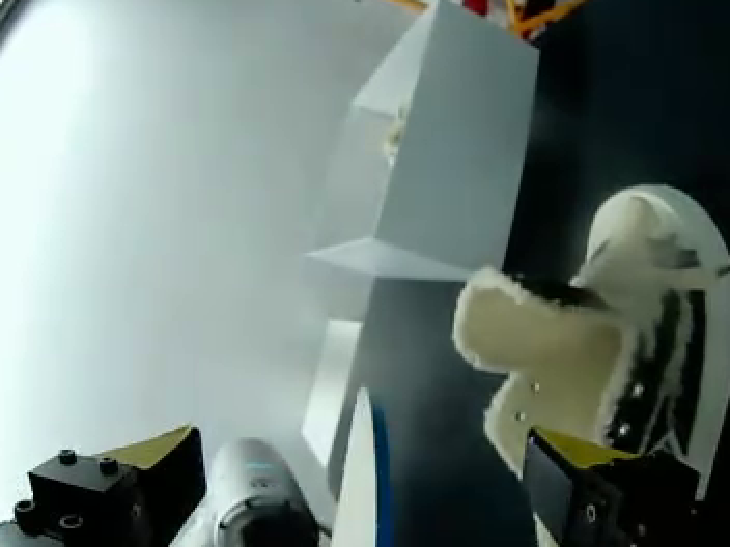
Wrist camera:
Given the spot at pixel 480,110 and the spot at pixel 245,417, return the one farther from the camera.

The spot at pixel 245,417.

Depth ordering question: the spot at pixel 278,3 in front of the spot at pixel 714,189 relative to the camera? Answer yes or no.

No.

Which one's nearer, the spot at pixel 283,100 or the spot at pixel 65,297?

The spot at pixel 65,297.

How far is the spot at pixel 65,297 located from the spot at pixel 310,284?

3.2 ft.

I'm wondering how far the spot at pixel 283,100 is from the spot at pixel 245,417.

4.1 ft.

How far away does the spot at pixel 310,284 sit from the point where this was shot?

5.4 ft.

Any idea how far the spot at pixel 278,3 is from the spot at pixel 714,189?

6.4 ft.

